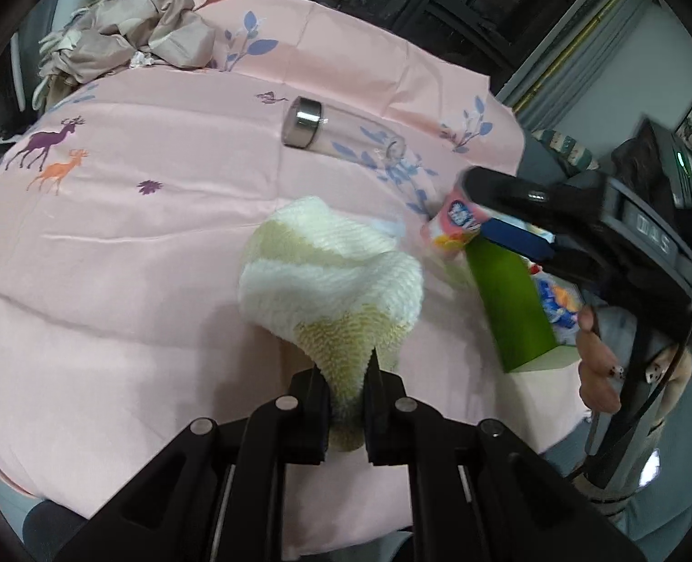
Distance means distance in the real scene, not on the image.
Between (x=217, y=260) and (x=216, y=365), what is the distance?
80mm

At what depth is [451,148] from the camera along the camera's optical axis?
63.7 cm

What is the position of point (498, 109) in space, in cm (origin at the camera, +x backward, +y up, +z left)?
(-59.4, 48.6, -42.9)

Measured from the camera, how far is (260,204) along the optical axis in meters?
0.24

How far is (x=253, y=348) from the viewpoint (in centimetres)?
16.7

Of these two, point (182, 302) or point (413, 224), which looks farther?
point (413, 224)

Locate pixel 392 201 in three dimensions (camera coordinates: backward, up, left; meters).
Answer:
(-0.341, 0.101, -0.059)

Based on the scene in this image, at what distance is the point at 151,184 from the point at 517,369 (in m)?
0.40

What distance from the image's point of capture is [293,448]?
6.4 centimetres

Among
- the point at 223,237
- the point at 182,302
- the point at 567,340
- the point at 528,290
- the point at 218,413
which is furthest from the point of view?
the point at 567,340

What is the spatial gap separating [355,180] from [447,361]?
235mm

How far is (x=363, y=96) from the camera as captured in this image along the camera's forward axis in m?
0.52

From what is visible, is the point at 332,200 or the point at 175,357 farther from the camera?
the point at 332,200

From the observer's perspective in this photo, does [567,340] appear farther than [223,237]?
Yes

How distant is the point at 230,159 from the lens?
256 mm

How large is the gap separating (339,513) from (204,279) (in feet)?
0.59

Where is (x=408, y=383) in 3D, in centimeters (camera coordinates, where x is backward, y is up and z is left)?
(-20.0, -7.8, -4.7)

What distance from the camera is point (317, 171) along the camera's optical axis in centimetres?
30.8

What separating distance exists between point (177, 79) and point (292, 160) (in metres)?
0.28

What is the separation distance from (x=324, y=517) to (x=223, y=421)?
8.4cm

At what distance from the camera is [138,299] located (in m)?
0.15

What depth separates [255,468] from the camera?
0.166 ft

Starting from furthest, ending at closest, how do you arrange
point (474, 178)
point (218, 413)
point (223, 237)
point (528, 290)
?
point (528, 290) > point (223, 237) > point (218, 413) > point (474, 178)
